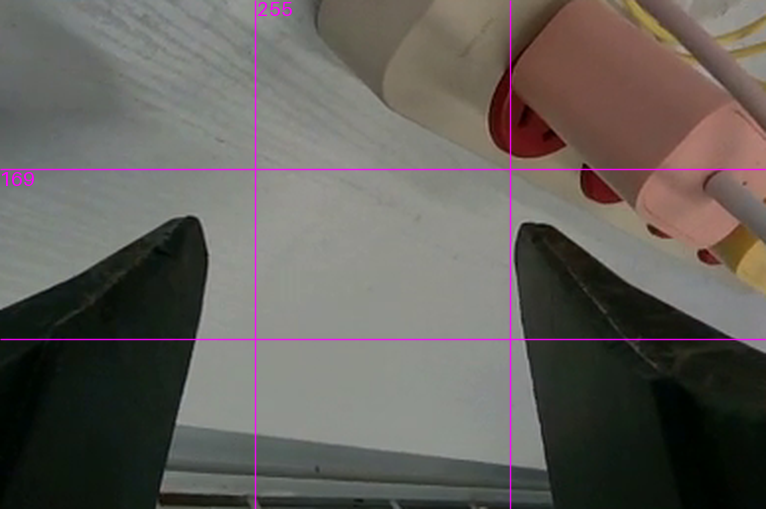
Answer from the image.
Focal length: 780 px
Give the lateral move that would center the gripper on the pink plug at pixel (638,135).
Right: 51mm.
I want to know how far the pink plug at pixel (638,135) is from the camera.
Approx. 140mm.
